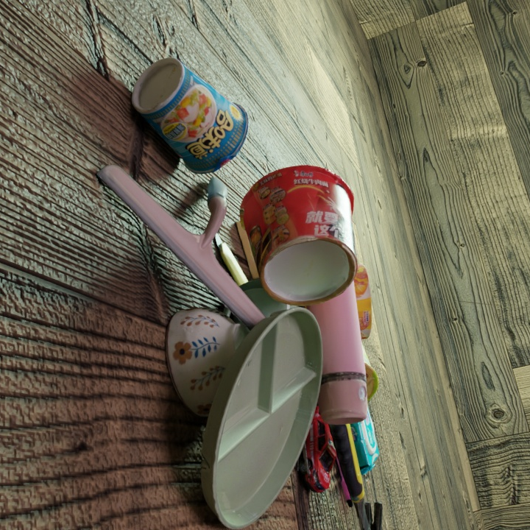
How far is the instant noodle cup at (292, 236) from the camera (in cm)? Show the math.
Edge pixels: (299, 165), (299, 306)
Physical size: about 16.0 cm
Size in the image = 306 - 165 = 141 px
Focal length: about 680 px
Distance = focal length * physical size / size in the image = 680 * 16.0 / 141 = 77.2 cm
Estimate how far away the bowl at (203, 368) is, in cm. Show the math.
Edge pixels: (232, 319), (189, 410)
Physical size: about 10.2 cm
Size in the image = sqrt((232 - 189)^2 + (410 - 319)^2) = 101 px
Distance = focal length * physical size / size in the image = 680 * 10.2 / 101 = 68.7 cm
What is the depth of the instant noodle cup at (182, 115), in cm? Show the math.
Edge pixels: (146, 69), (234, 157)
Physical size: about 14.0 cm
Size in the image = sqrt((234 - 146)^2 + (157 - 69)^2) = 124 px
Distance = focal length * physical size / size in the image = 680 * 14.0 / 124 = 76.8 cm
